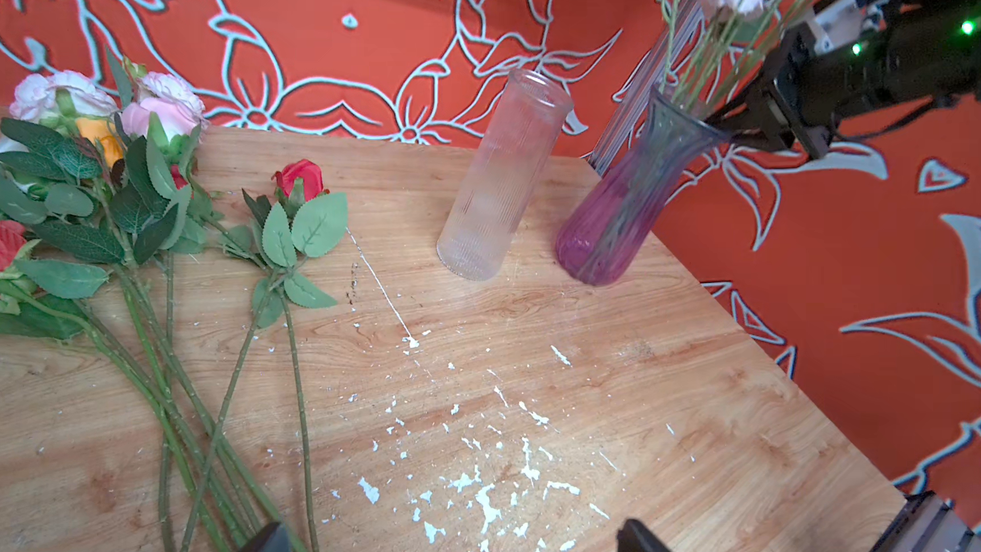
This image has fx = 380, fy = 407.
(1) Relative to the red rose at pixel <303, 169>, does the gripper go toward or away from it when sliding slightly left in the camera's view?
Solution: toward
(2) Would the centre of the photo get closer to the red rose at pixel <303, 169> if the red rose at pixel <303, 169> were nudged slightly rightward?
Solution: yes
